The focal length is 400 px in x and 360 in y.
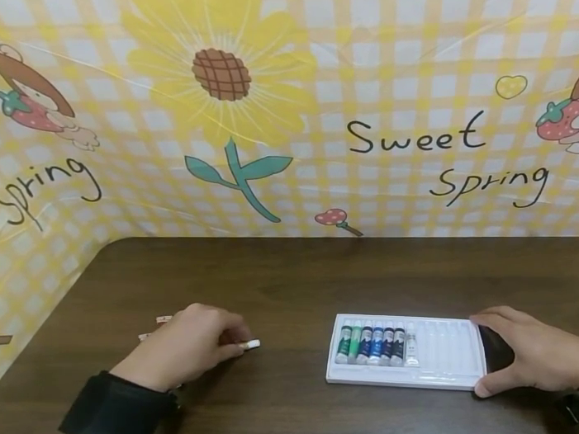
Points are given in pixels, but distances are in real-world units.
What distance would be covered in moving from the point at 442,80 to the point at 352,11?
116 millimetres

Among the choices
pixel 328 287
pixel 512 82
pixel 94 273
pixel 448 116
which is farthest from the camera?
pixel 94 273

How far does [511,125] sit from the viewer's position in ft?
1.392

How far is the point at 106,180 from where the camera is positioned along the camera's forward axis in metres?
0.628

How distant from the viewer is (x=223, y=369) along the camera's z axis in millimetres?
500

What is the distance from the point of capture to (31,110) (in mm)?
557

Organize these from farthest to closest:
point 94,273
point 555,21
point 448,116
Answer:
point 94,273
point 448,116
point 555,21

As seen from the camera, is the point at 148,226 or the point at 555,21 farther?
the point at 148,226

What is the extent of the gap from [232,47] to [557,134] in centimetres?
37.3

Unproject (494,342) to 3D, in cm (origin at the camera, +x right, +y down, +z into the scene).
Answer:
(25.0, 17.2, 45.0)

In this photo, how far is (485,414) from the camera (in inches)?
15.13

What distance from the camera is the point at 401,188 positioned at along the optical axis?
0.523m

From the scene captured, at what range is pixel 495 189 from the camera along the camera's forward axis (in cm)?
51.5

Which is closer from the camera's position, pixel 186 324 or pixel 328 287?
pixel 186 324

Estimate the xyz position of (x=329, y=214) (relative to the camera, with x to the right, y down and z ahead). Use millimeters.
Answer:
(60, -3, 593)

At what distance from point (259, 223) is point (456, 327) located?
333mm

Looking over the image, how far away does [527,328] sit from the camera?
37.5 centimetres

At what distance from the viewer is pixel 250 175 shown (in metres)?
0.535

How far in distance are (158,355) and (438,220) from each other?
41.5 centimetres

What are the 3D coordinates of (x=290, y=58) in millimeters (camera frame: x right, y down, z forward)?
(3, -168, 398)

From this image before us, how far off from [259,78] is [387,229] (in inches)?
12.62

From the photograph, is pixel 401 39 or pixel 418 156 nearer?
pixel 401 39

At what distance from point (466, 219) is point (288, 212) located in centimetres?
27.0
